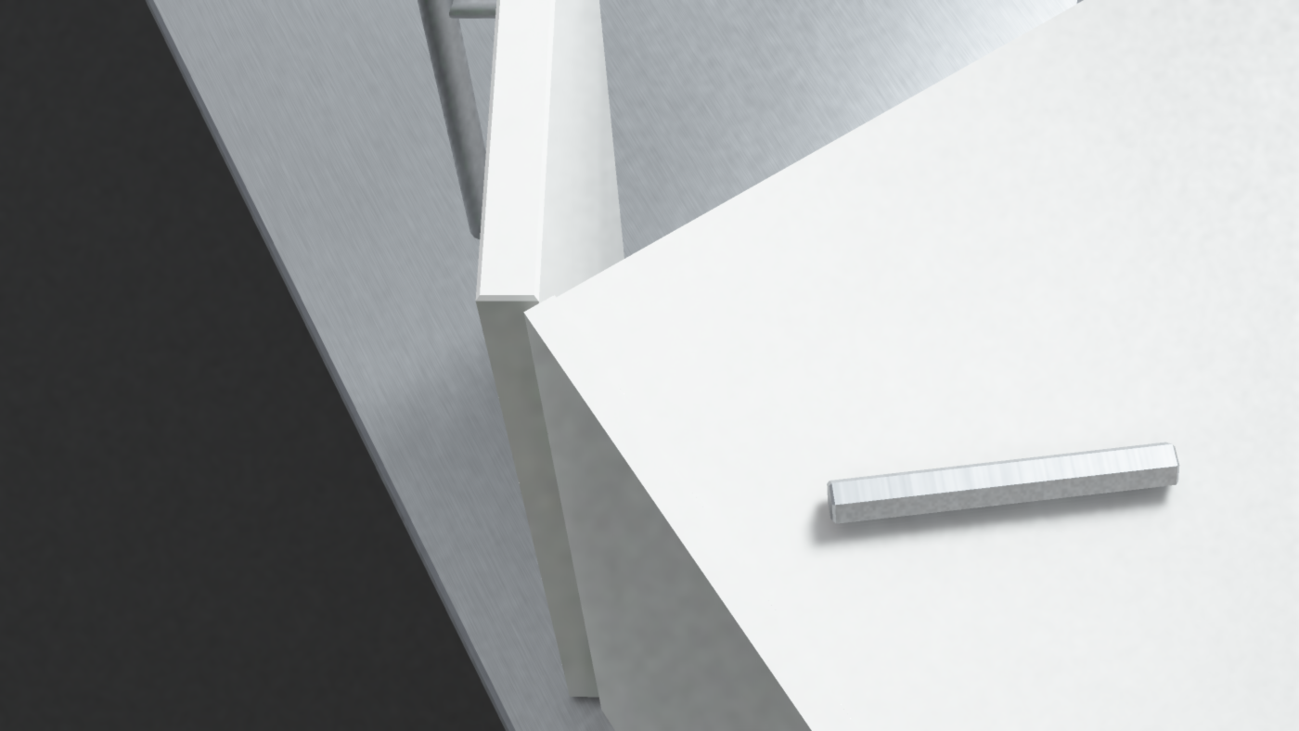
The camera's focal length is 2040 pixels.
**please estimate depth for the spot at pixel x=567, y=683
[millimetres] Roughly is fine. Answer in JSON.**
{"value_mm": 692}

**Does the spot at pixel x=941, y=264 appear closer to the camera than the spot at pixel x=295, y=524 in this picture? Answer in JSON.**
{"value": true}

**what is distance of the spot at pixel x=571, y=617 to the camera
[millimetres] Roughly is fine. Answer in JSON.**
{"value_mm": 633}

